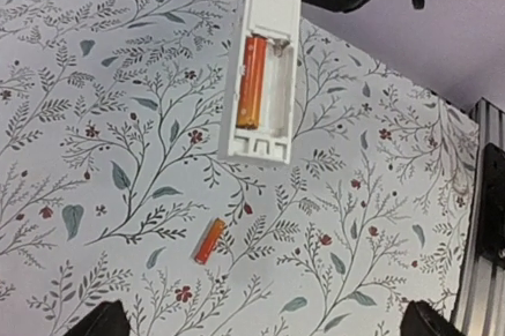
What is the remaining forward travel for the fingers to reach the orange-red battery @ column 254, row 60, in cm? 11.0 centimeters
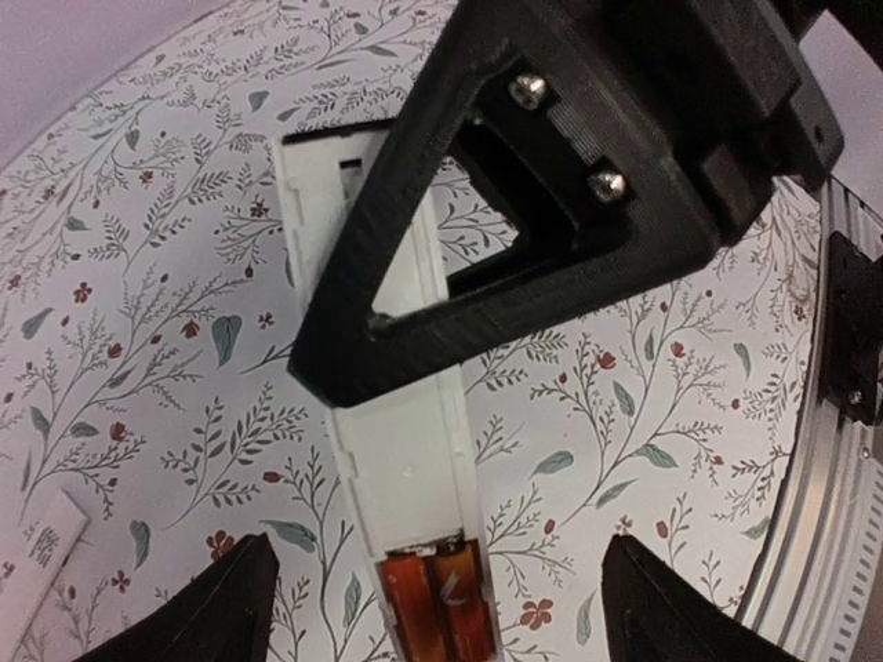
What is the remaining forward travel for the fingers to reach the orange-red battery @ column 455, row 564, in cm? 0.6 centimeters
